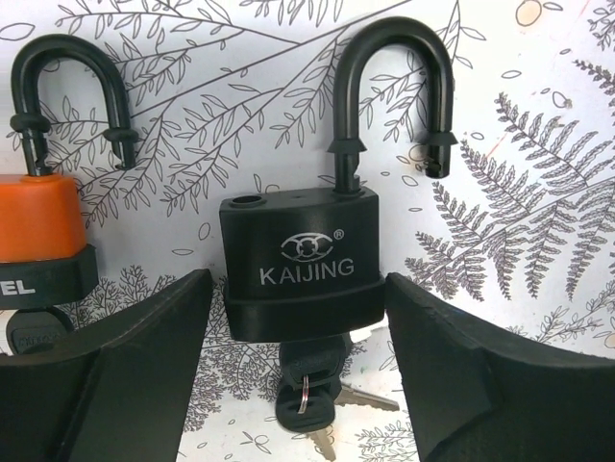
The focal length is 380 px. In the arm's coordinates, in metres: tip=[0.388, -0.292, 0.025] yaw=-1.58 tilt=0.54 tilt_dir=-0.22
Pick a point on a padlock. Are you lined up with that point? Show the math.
Padlock: pixel (302, 247)
Spot straight below the gripper: (296, 280)
Offset right in the image ≈ 0.000 m
Offset up in the image ≈ 0.024 m
Image right, in the arm's axes = (cos(yaw), sin(yaw)) = (cos(-1.58), sin(-1.58)) = (-0.009, -1.000)
Image up, in the arm's axes = (-sin(yaw), cos(yaw)) = (1.000, -0.009)
Move = offset right × image right + offset up × image up = 0.000 × (-0.009, -1.000) + 0.024 × (1.000, -0.009) = (0.024, 0.000) m
Goal = tip + move = (0.388, -0.292) + (0.024, 0.000) = (0.412, -0.292) m
Distance to move = √(0.024² + 0.000²) = 0.024 m
Lined up (within 0.02 m)? 0.024 ≥ 0.02, so no
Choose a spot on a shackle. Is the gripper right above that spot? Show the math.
Shackle: pixel (45, 48)
Spot straight below the gripper: (296, 280)
Offset right in the image ≈ -0.075 m
Offset up in the image ≈ 0.082 m
Image right, in the arm's axes = (cos(yaw), sin(yaw)) = (cos(-1.58), sin(-1.58)) = (-0.009, -1.000)
Image up, in the arm's axes = (-sin(yaw), cos(yaw)) = (1.000, -0.009)
Move = offset right × image right + offset up × image up = -0.075 × (-0.009, -1.000) + 0.082 × (1.000, -0.009) = (0.083, 0.074) m
Goal = tip + move = (0.388, -0.292) + (0.083, 0.074) = (0.471, -0.218) m
Distance to move = √(0.083² + 0.074²) = 0.111 m
Lined up (within 0.02 m)? 0.111 ≥ 0.02, so no
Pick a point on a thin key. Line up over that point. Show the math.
Thin key: pixel (351, 395)
Spot straight below the gripper: (296, 280)
Offset right in the image ≈ 0.027 m
Offset up in the image ≈ -0.066 m
Image right, in the arm's axes = (cos(yaw), sin(yaw)) = (cos(-1.58), sin(-1.58)) = (-0.009, -1.000)
Image up, in the arm's axes = (-sin(yaw), cos(yaw)) = (1.000, -0.009)
Move = offset right × image right + offset up × image up = 0.027 × (-0.009, -1.000) + (-0.066) × (1.000, -0.009) = (-0.066, -0.026) m
Goal = tip + move = (0.388, -0.292) + (-0.066, -0.026) = (0.322, -0.318) m
Distance to move = √((-0.066)² + (-0.026)²) = 0.071 m
Lined up to begin with (within 0.02 m)? 0.071 ≥ 0.02, so no
